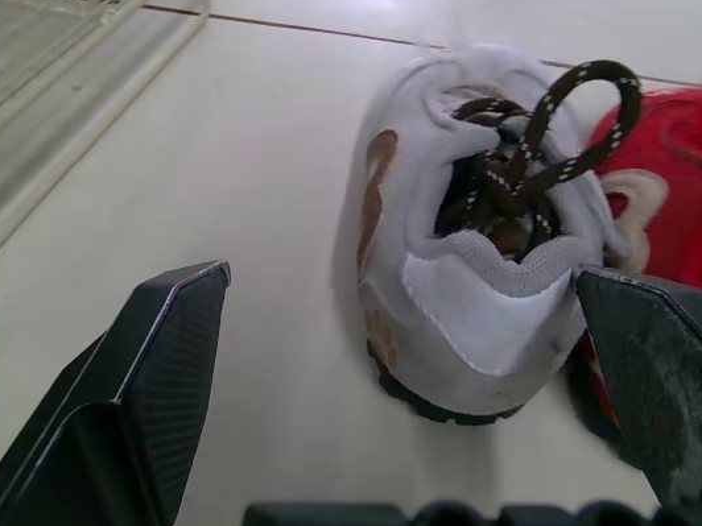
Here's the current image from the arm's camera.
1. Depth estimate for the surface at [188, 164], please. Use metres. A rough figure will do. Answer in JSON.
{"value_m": 0.18}
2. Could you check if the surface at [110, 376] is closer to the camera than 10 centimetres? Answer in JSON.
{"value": true}
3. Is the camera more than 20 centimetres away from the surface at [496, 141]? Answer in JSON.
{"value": false}
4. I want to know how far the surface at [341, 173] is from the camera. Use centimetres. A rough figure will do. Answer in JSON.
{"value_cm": 18}
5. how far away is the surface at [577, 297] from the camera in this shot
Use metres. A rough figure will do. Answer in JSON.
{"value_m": 0.10}
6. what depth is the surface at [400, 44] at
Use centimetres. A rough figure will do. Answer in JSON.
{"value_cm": 24}
